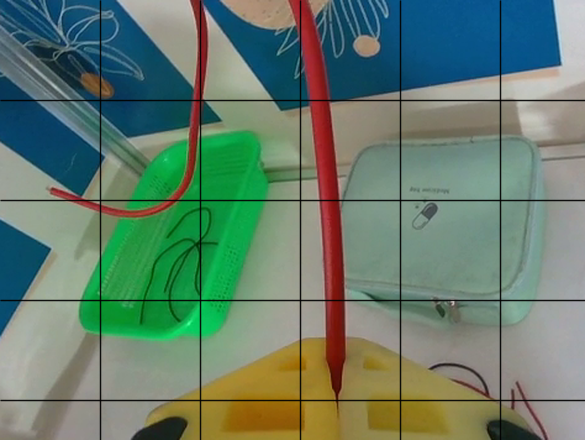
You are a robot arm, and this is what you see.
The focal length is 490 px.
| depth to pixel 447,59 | 597 mm |
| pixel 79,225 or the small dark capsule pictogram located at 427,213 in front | The small dark capsule pictogram located at 427,213 |
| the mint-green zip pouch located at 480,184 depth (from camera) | 569 mm |
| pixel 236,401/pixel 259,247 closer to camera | Pixel 236,401 |
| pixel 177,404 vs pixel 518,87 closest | Pixel 177,404 |
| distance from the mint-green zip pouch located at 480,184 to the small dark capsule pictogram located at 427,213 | 72 mm |
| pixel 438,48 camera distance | 588 mm |
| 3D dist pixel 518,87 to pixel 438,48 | 120 mm |
